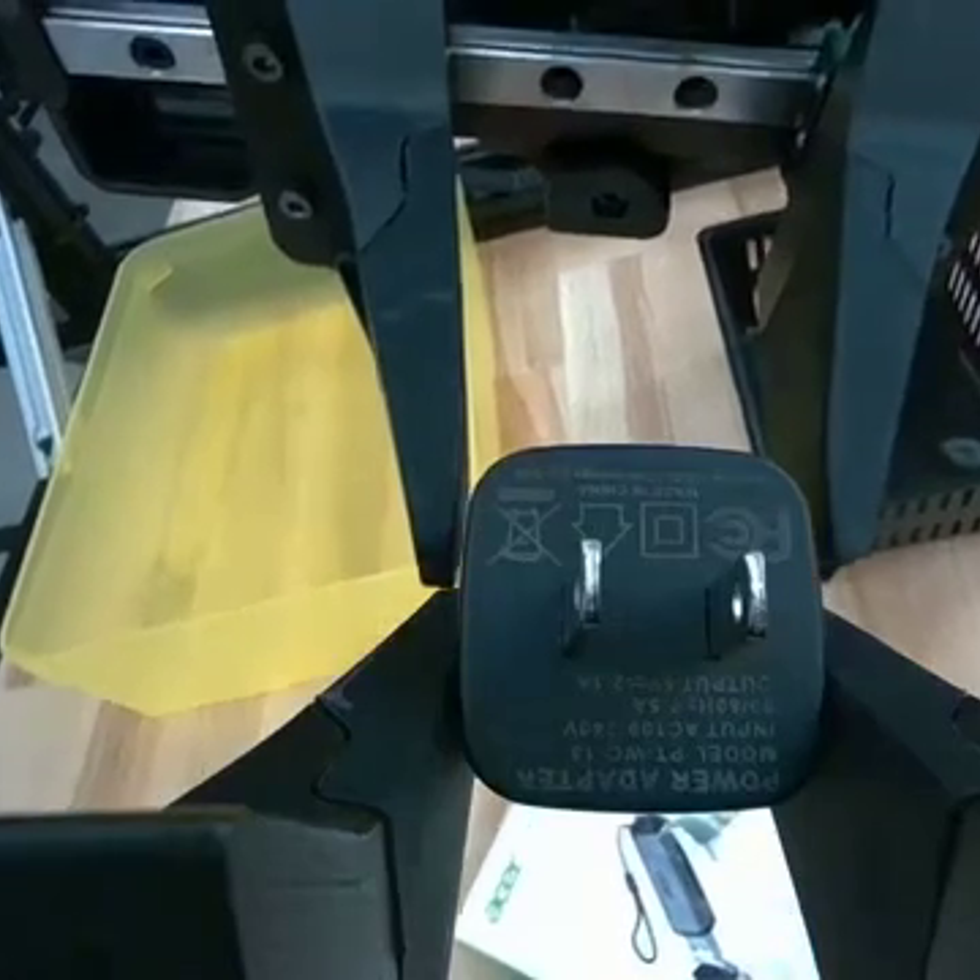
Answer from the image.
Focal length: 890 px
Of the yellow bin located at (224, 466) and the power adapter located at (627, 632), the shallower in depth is the power adapter.
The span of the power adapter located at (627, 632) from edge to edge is 3.1 centimetres.
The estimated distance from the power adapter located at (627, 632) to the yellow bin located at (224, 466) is 40.2 centimetres.
